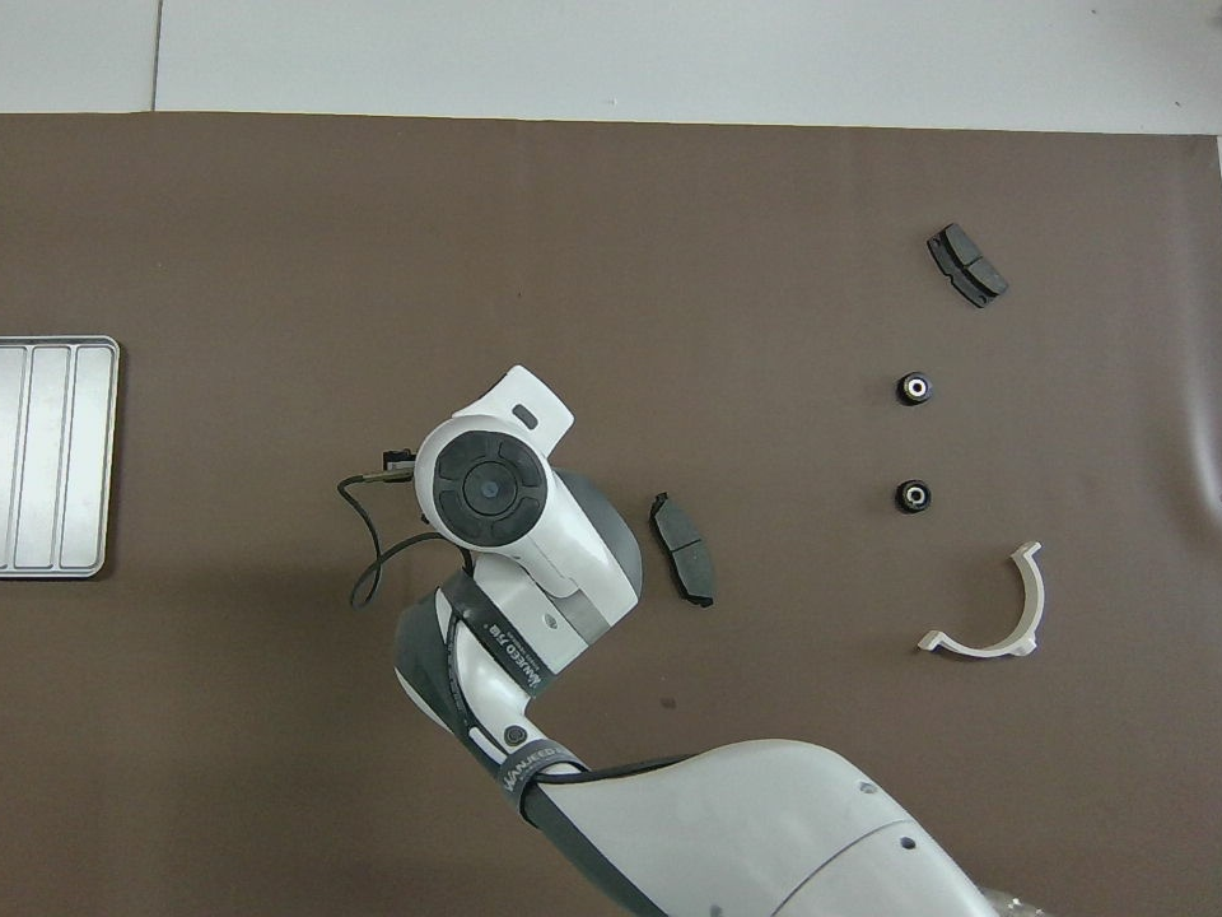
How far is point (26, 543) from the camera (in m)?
0.854
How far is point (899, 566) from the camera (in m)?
0.862
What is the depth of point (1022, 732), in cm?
85.2
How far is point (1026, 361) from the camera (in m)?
0.896
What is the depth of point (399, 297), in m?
0.903
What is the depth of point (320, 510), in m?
0.872
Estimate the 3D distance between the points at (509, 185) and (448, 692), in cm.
57.5
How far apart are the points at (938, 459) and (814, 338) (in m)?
0.175
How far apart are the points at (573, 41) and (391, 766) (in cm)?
78.1
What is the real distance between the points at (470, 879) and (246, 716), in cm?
26.4
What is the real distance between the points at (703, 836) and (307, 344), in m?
0.637
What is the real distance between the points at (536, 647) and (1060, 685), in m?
0.605
